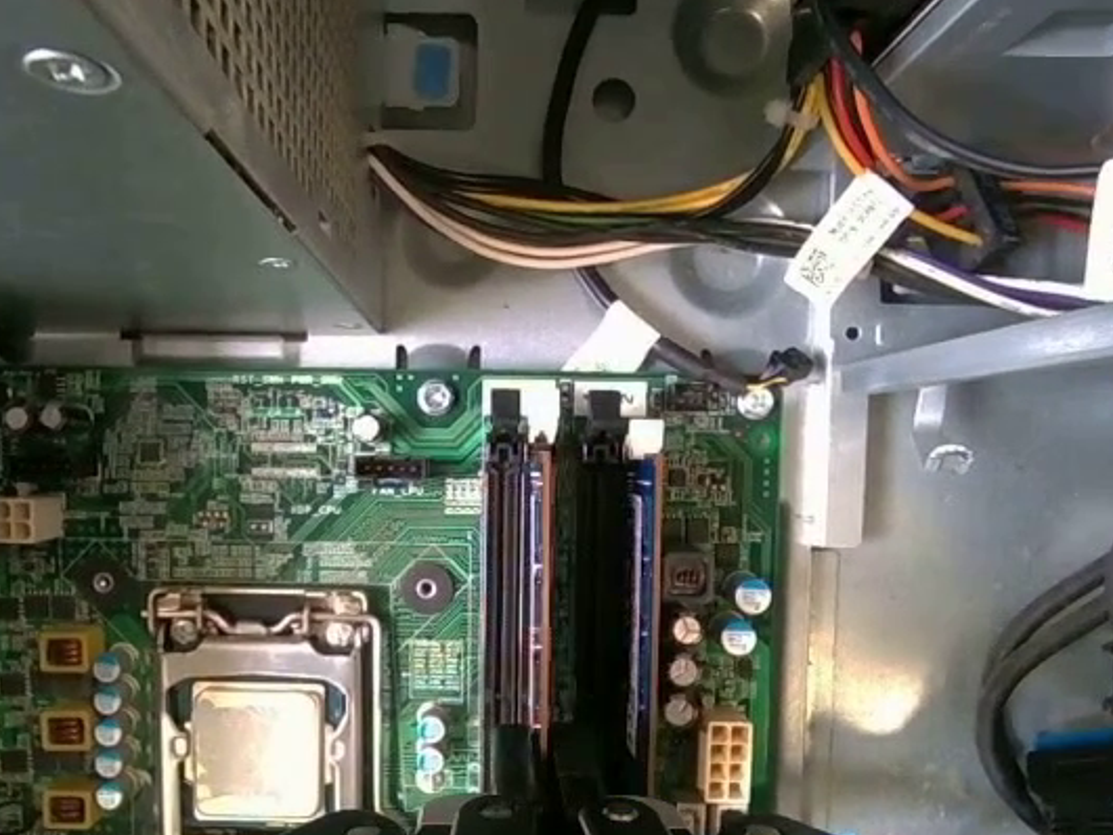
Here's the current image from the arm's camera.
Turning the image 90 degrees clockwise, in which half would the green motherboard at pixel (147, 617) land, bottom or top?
top

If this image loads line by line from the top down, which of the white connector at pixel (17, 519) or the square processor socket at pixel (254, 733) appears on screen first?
the white connector

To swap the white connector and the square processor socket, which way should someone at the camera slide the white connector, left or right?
right

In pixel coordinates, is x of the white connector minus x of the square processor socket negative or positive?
negative

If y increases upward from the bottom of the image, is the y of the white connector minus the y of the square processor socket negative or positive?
positive

